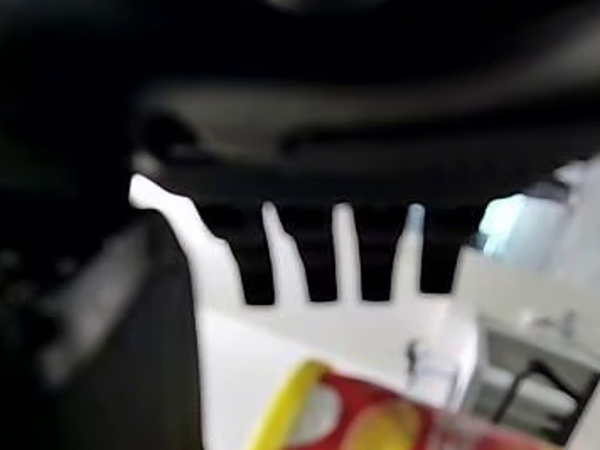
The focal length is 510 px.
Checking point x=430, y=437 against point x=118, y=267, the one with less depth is point x=118, y=267.
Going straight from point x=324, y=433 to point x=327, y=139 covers 85 millimetres.
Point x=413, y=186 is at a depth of 64 millimetres.
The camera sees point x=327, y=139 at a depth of 57 millimetres.
